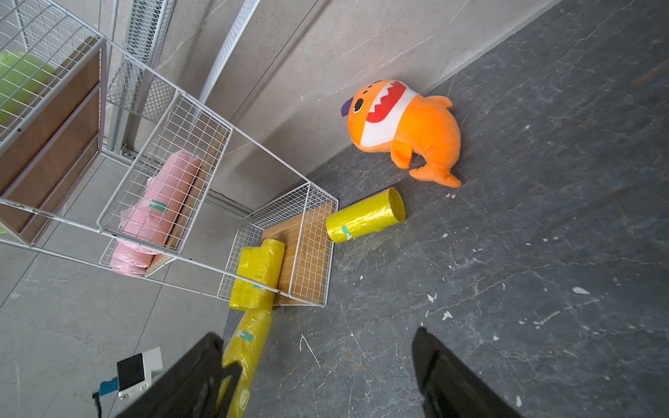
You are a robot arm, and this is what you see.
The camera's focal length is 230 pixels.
<question>Scanning the photo bottom row first and moving up, which gets encountered earlier, the orange plush shark or the yellow roll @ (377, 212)?</question>
<answer>the yellow roll</answer>
<question>From the camera's view, which way should the gripper move to get away from the yellow roll: left or right?</question>
<answer>left</answer>
